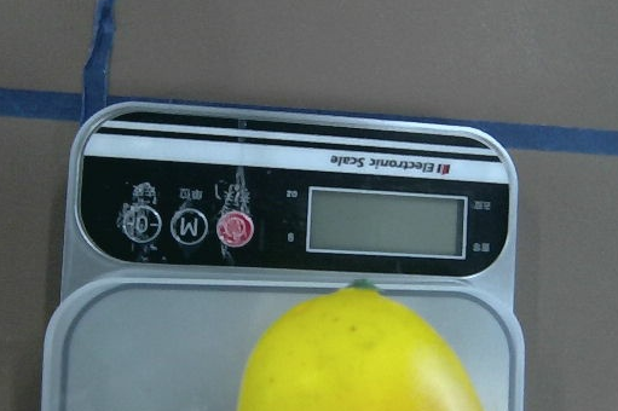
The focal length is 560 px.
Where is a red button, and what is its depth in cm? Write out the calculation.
Location: (236, 229)
Endpoints: (235, 210), (235, 247)
Apparent span = 247 - 210 = 37 px
Actual span ≈ 1.1 cm
Depth = focal length * actual span / apparent span = 560 * 1.1 / 37 = 16.6 cm
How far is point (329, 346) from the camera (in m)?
0.133
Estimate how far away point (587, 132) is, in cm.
21.5
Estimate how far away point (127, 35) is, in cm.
19.6
